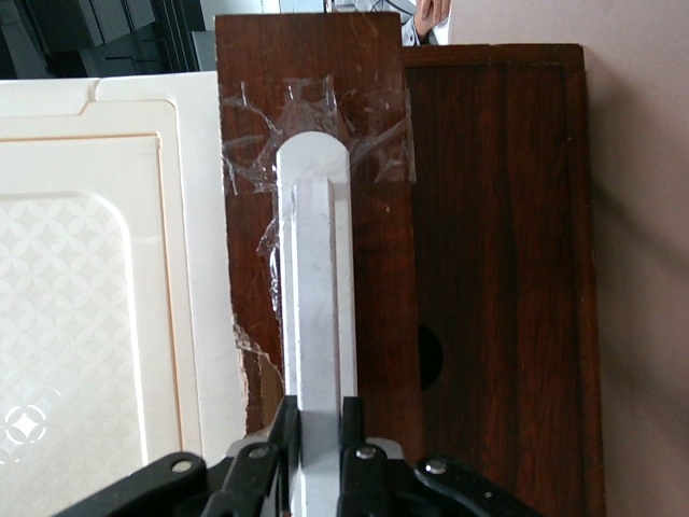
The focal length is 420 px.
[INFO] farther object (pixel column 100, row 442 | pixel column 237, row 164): pixel column 100, row 442
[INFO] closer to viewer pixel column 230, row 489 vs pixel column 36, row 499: pixel column 230, row 489
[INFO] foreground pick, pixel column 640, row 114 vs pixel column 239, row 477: pixel column 239, row 477
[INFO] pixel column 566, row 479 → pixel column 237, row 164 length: 25.7 cm
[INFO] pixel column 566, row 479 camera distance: 24.8 cm
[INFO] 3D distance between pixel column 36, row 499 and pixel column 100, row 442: 5.0 cm
